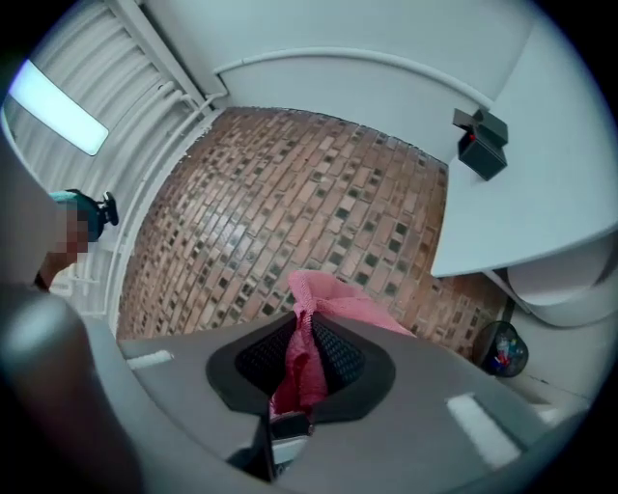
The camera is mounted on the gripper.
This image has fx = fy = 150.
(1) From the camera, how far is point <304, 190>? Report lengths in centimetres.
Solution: It's about 63.4 cm away.
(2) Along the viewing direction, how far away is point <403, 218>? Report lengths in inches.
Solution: Point <403, 218> sits about 21.5 in away.
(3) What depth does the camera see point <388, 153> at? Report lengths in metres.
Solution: 0.621 m from the camera.
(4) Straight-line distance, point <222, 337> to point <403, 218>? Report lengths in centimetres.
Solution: approx 67.4 cm
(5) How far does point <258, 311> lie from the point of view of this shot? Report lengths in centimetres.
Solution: Estimated at 54.7 cm.
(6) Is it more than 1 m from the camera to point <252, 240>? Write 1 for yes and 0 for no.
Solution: 0
